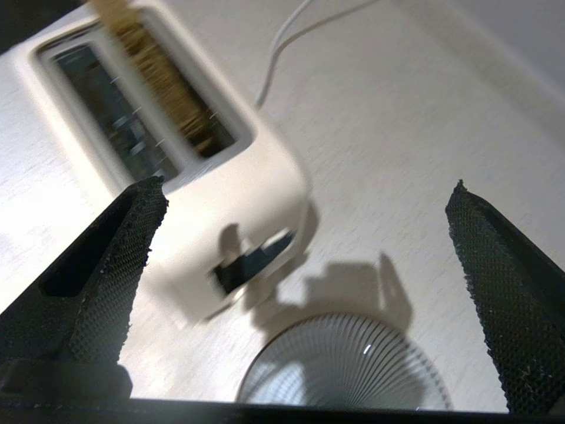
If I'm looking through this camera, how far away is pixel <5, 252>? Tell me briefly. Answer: The camera is 0.365 m from pixel <5, 252>.
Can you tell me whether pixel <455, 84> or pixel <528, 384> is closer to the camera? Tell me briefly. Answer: Pixel <528, 384> is nearer.
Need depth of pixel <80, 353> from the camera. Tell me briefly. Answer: Around 0.068 m.
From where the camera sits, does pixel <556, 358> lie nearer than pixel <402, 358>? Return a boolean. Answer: true
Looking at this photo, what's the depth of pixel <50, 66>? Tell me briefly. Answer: About 0.258 m.
